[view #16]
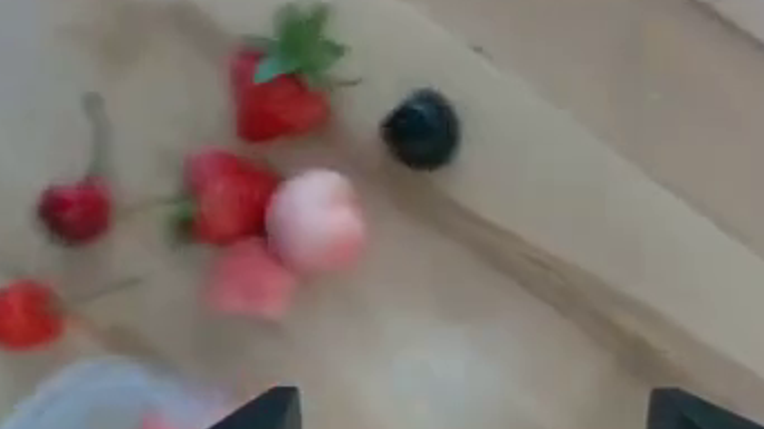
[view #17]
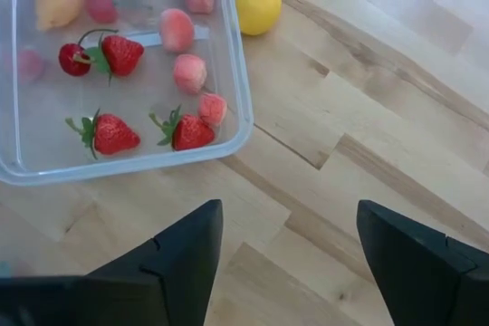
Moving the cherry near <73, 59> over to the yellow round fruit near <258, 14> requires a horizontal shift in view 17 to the right.
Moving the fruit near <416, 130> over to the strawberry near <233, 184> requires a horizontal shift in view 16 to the left.
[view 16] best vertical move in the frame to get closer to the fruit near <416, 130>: up
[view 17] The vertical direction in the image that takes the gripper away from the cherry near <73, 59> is down.
